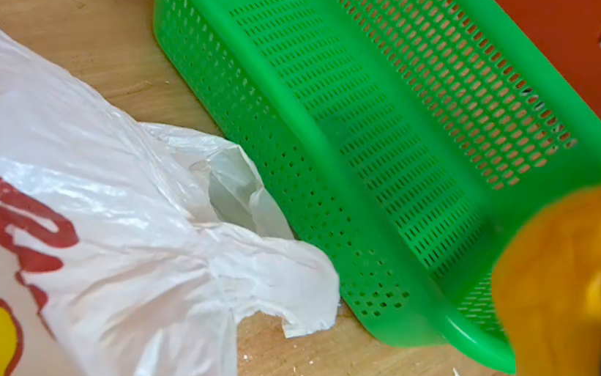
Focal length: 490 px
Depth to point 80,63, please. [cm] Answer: approx. 33.9 centimeters
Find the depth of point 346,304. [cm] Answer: approx. 34.6 centimeters
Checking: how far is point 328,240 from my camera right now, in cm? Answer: approx. 32.7 centimeters
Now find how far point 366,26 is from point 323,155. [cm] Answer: approx. 25.7 centimeters
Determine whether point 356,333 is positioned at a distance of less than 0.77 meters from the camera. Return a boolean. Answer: true
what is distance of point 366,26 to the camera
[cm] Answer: approx. 50.5 centimeters
